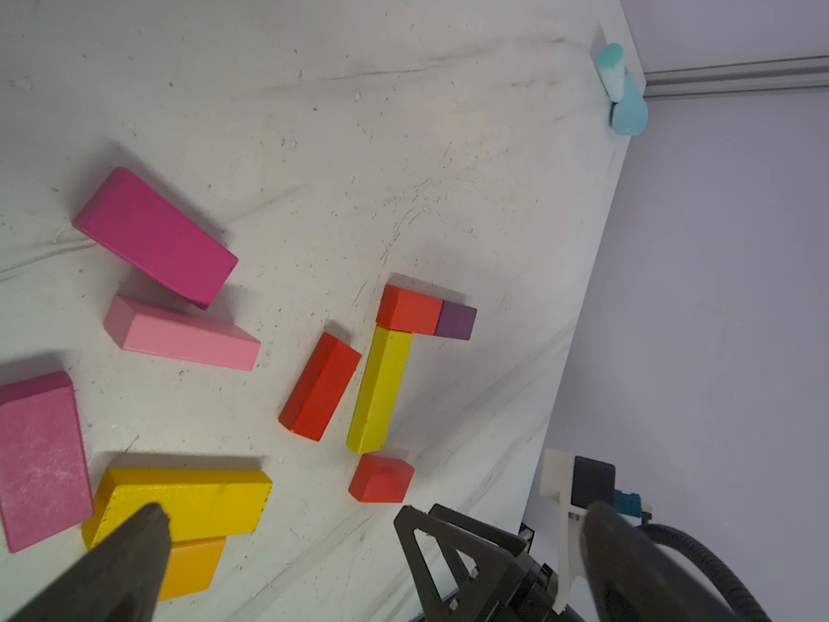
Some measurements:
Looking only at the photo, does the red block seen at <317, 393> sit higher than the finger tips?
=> yes
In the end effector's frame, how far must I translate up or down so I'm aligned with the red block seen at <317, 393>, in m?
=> 0.083 meters down
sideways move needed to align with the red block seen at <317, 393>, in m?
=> 0.039 meters to the left
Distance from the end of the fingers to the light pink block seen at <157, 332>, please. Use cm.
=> 12.2 centimeters
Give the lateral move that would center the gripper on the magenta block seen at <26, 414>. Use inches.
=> 5.2 inches to the left
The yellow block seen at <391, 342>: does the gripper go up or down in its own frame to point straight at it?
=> down
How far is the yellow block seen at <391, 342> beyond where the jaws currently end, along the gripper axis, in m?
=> 0.195 meters
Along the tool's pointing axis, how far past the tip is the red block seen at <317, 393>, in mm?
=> 144 millimeters
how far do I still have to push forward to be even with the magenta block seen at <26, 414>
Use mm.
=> 57 millimeters
